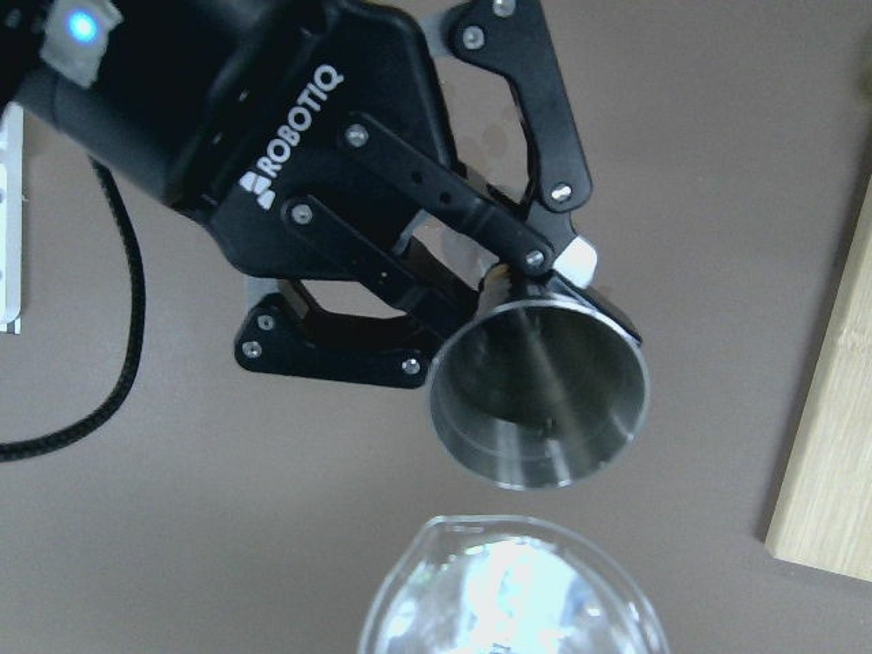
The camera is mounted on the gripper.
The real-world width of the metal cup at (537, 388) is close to 5 cm.
